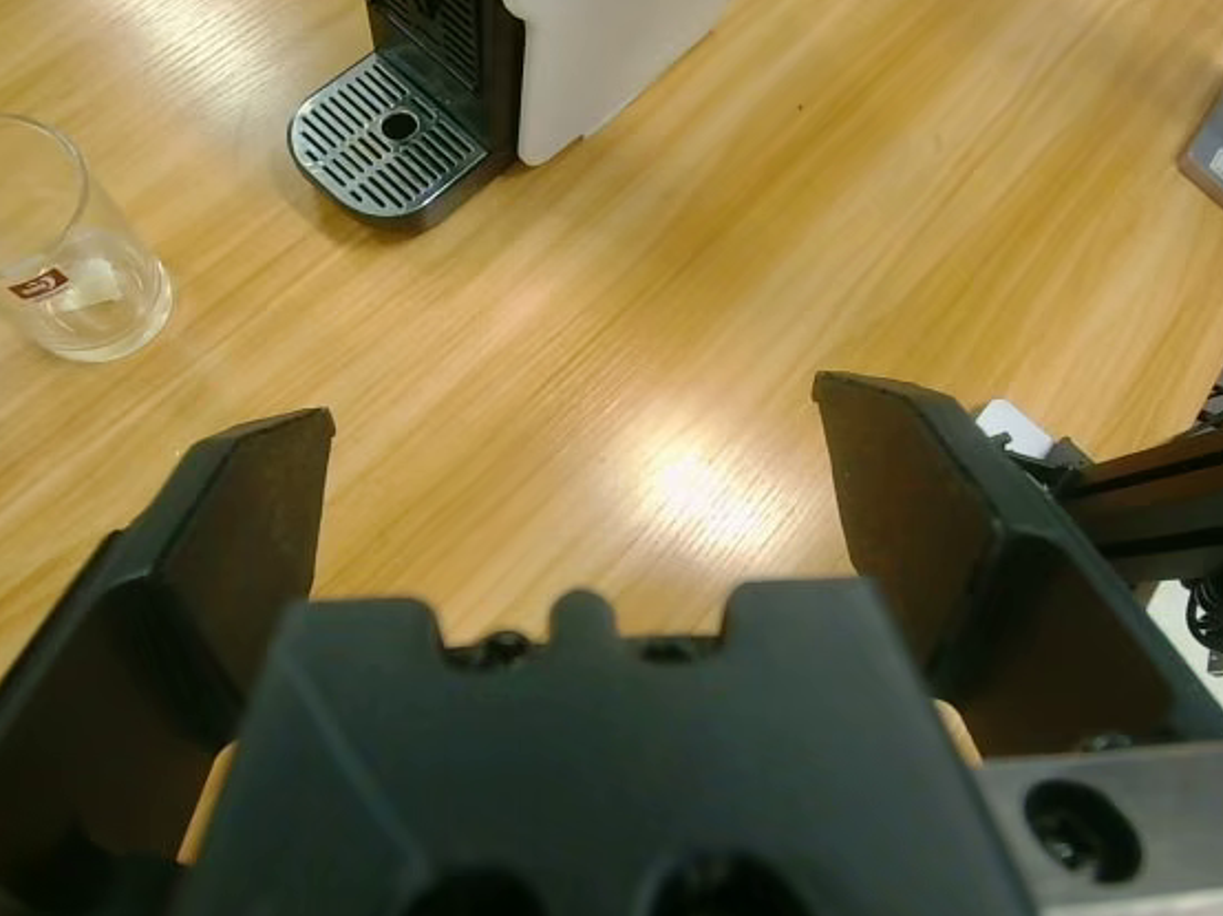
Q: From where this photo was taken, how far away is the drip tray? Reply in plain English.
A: The depth is 0.330 metres.
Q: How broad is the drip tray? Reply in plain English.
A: Around 0.083 metres, I'd say.
